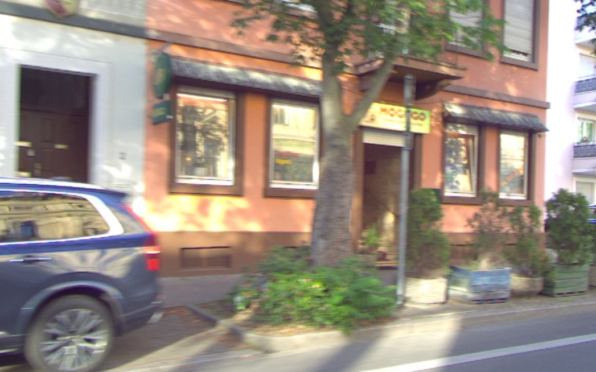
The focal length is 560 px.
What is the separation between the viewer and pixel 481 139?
14638mm

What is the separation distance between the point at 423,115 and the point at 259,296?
7.62 metres

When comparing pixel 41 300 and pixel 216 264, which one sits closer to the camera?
pixel 41 300

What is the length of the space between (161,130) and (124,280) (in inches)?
193

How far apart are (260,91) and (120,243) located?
6095 mm

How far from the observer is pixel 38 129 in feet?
35.1

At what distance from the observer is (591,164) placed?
24.0m

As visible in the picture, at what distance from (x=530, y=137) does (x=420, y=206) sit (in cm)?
860

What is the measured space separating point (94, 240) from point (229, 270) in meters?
5.58

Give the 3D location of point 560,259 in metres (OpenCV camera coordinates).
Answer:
(4.67, 1.27, 10.34)

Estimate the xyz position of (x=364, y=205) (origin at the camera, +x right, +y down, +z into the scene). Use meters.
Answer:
(1.70, 0.48, 14.63)

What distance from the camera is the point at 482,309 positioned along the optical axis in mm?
8698

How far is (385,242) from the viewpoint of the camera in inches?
546

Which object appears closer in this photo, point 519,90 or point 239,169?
point 239,169

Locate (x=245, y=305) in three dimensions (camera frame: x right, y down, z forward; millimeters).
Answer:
(-723, 1561, 7520)

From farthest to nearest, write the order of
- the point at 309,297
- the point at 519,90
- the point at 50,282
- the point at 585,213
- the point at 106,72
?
the point at 519,90
the point at 585,213
the point at 106,72
the point at 309,297
the point at 50,282

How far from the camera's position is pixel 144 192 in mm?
9821

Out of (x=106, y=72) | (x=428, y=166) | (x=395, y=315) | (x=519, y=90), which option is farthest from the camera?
(x=519, y=90)

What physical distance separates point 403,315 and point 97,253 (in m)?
4.40

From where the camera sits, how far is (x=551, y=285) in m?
10.2

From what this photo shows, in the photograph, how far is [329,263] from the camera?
7.60 m

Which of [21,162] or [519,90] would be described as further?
[519,90]

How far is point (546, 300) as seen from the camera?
9.70 metres
